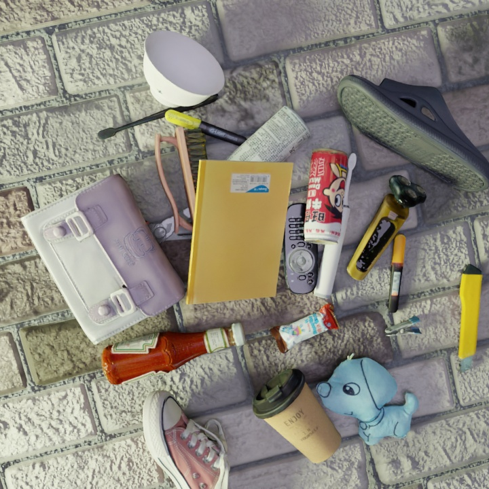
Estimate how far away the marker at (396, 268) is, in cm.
96.0
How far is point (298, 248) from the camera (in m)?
0.921
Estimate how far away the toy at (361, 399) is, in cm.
96.0
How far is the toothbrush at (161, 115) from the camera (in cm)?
89.6
